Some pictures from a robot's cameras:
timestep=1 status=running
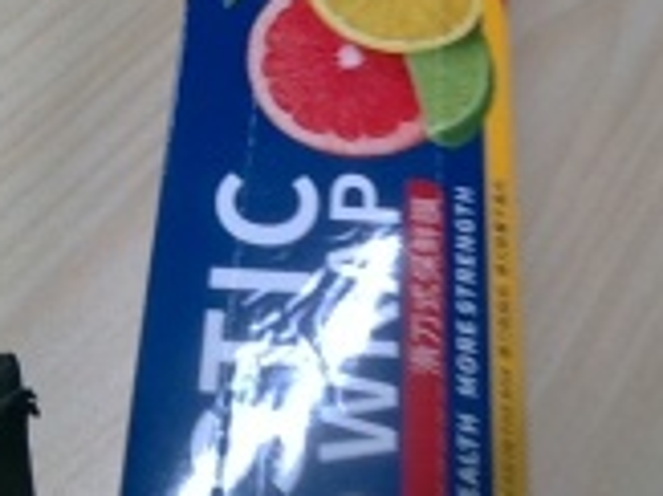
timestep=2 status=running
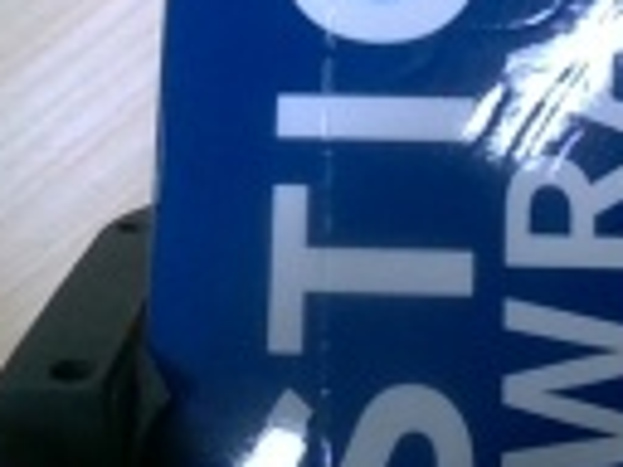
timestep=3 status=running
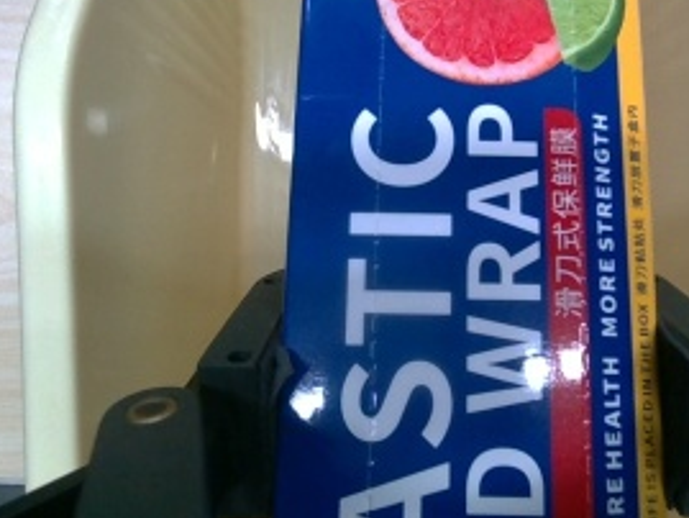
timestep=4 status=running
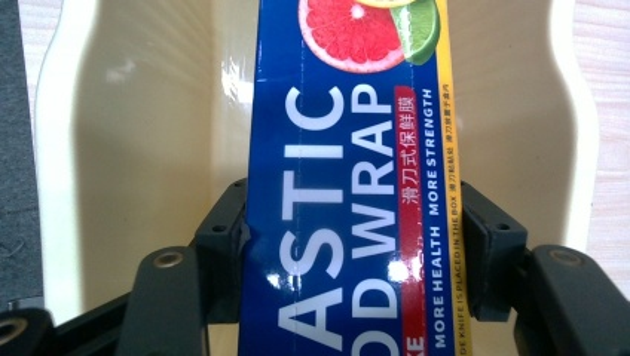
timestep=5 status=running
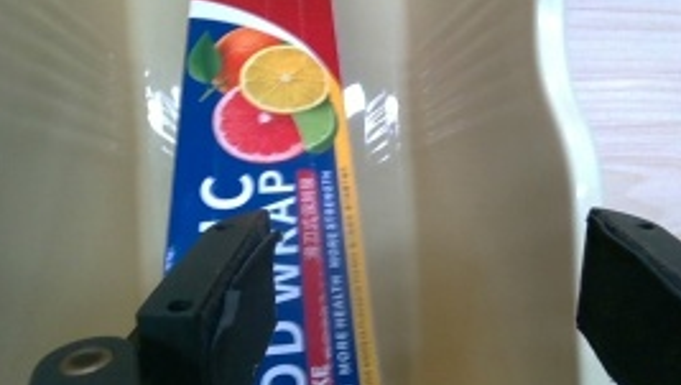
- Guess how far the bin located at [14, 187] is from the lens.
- 16.1 cm
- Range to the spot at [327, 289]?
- 14.3 cm
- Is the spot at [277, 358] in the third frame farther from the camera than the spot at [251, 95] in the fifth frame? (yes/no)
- no
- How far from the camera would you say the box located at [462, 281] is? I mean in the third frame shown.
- 8.0 cm
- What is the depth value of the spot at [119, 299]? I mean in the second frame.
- 8.6 cm
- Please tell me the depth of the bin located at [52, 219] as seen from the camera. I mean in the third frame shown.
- 11.4 cm
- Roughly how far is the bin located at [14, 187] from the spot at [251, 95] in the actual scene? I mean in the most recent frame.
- 7.2 cm
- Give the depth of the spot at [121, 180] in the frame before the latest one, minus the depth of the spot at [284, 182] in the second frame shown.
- 3.2 cm
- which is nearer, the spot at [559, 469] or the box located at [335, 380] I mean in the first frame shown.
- the box located at [335, 380]
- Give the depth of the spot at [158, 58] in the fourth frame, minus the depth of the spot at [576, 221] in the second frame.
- 6.2 cm
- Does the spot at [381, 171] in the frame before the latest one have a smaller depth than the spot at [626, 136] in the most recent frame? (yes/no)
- yes
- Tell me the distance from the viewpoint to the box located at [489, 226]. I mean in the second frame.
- 7.9 cm
